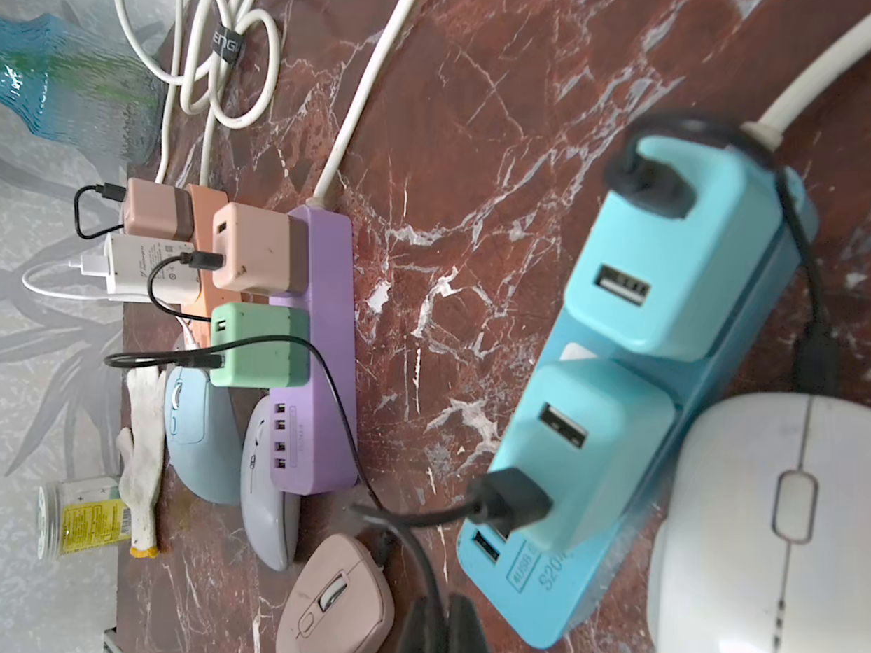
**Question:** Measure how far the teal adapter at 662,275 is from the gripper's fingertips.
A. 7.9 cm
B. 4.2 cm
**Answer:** A

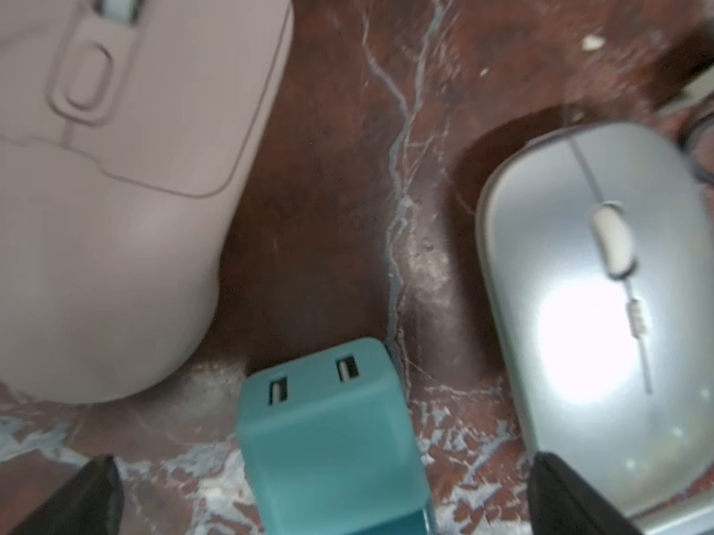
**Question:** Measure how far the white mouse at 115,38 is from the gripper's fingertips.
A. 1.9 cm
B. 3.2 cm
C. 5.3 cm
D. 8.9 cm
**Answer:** D

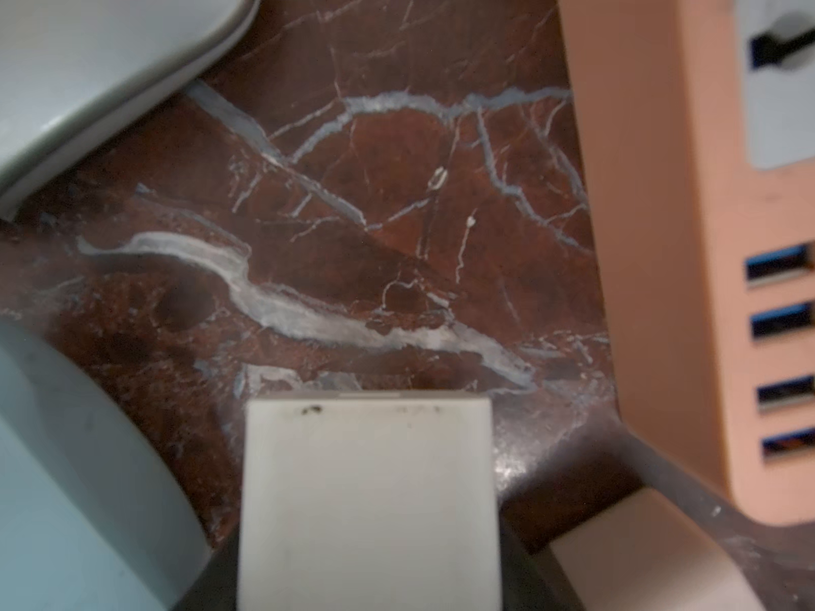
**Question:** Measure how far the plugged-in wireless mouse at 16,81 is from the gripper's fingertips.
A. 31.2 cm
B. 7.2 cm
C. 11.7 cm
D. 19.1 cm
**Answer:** C

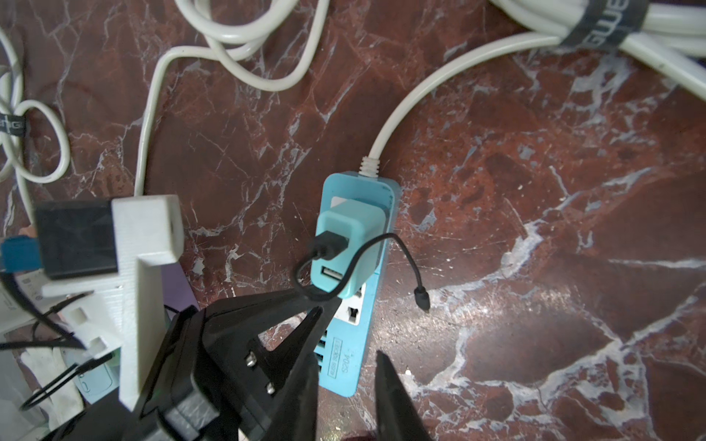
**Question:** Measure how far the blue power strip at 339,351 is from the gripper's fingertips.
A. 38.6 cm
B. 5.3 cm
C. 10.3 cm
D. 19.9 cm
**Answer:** C

